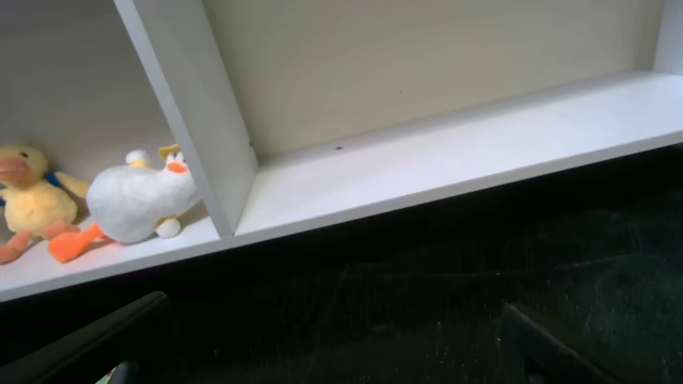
| wrist frame vert delta from the gripper axis to the white divider @ x=167, y=22 | Up: 6.4cm |
| L/R of the white divider @ x=167, y=22 w.r.t. gripper | Left |
| viewer distance to the white divider @ x=167, y=22 | 27.8cm |
